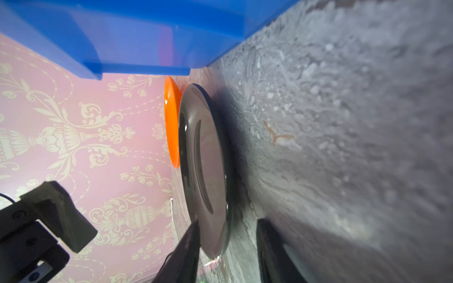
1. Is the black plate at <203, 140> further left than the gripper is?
yes
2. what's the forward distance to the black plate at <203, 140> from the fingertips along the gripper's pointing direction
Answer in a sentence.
It's 7.9 cm.
